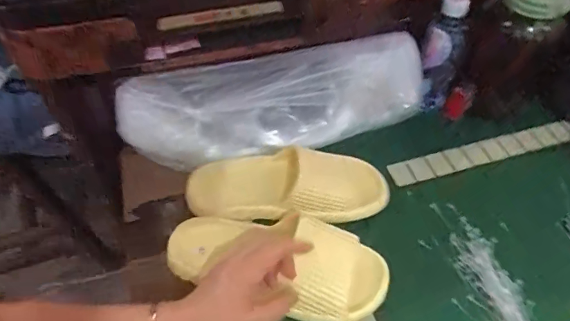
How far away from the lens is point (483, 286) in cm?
51.6

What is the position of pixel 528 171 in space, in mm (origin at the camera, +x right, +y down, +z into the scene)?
(364, 16, 648)

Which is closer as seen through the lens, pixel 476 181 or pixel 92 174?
pixel 476 181

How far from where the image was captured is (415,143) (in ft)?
2.387

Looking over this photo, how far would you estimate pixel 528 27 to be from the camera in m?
0.647

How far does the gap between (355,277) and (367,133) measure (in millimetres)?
268

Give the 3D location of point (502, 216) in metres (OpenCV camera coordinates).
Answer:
(0.313, 0.080, 0.622)

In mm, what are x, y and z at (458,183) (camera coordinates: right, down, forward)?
(255, 34, 638)

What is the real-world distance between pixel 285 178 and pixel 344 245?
140 millimetres

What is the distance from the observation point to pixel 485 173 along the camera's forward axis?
64.8cm

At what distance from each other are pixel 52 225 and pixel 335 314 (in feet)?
2.110

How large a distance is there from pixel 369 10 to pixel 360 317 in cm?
41.7

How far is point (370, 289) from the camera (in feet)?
1.597

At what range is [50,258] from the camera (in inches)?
36.91

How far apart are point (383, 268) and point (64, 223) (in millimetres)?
651

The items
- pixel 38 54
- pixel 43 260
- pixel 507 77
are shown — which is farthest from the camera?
pixel 43 260

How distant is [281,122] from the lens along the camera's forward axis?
626 mm

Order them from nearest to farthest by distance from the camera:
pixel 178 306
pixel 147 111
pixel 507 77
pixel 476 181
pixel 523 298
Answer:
pixel 178 306 → pixel 523 298 → pixel 147 111 → pixel 476 181 → pixel 507 77

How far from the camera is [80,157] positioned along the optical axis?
689mm

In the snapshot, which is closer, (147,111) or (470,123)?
(147,111)

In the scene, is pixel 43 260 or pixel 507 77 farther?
pixel 43 260

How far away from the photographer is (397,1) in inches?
24.96

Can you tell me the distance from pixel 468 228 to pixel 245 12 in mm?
405
